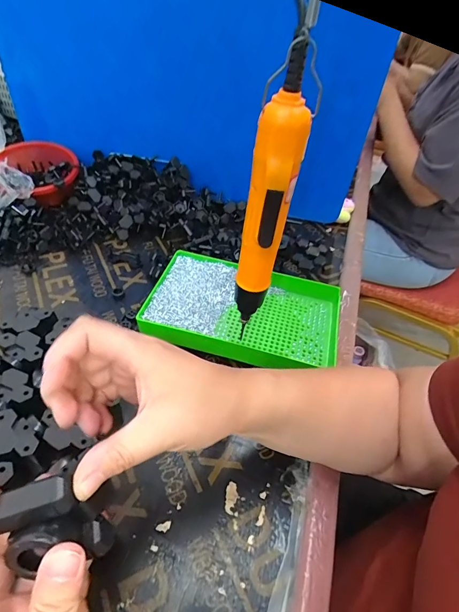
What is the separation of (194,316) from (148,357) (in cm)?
24.6

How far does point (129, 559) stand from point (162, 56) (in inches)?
22.95

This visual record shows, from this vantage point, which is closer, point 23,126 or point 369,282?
point 23,126

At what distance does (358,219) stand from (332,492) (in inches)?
20.33

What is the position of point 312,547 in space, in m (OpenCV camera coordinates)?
(0.072, 0.210, 0.315)

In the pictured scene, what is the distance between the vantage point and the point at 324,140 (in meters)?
0.56

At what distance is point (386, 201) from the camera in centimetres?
102.6

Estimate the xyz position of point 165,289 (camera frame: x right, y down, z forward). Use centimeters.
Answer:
(-8.6, -2.2, 48.7)

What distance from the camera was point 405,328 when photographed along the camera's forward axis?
41.97 inches

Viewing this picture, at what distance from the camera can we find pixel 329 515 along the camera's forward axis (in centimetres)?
33.4

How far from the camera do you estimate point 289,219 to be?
0.69m

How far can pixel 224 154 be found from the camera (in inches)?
22.41

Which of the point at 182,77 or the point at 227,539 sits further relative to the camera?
the point at 182,77

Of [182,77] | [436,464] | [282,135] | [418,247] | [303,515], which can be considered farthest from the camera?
[418,247]

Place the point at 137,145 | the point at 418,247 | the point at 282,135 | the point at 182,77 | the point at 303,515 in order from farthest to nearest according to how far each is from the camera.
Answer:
1. the point at 418,247
2. the point at 137,145
3. the point at 182,77
4. the point at 303,515
5. the point at 282,135

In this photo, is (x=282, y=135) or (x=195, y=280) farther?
(x=195, y=280)

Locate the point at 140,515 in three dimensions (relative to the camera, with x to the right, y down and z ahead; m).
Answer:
(-0.080, 0.190, 0.329)

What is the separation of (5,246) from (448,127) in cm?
87.4

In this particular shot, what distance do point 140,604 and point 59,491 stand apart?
0.17 m

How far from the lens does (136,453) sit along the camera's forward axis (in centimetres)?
21.1

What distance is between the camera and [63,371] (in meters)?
0.21

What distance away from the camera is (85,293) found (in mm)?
518
